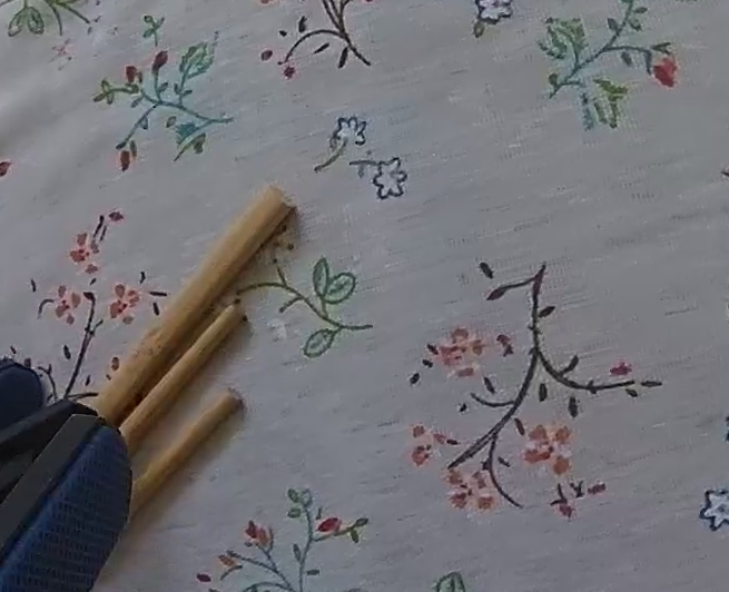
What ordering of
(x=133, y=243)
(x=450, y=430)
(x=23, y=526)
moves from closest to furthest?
(x=23, y=526) → (x=450, y=430) → (x=133, y=243)

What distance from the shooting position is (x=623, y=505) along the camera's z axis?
17.0 cm

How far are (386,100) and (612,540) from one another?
11.1 cm

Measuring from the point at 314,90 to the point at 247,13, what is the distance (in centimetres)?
2.9

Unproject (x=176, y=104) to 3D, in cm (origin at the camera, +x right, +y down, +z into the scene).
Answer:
(-4.9, -4.8, 20.7)

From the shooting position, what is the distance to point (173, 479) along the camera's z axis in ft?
0.678

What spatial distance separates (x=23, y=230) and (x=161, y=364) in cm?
6.1

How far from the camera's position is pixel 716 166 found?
16.3 centimetres

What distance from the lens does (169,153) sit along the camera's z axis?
0.207 meters

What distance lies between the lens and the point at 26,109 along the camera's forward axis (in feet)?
0.739

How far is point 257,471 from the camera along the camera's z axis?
19.8 centimetres

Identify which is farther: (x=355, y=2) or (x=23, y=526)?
(x=355, y=2)

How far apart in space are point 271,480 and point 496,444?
55 millimetres

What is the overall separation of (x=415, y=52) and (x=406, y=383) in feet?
0.246

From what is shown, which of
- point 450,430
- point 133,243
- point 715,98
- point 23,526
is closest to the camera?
point 23,526

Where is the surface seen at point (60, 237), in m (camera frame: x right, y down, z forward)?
(-0.084, -0.014, 0.219)

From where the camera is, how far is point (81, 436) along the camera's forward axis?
88 mm

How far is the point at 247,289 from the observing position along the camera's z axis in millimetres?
200

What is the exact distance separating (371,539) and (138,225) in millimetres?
97

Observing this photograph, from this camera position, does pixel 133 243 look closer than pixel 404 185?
No

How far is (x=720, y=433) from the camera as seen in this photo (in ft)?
0.533

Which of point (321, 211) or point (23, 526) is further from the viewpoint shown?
point (321, 211)

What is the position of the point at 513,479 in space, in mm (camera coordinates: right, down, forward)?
(32, 40, 178)
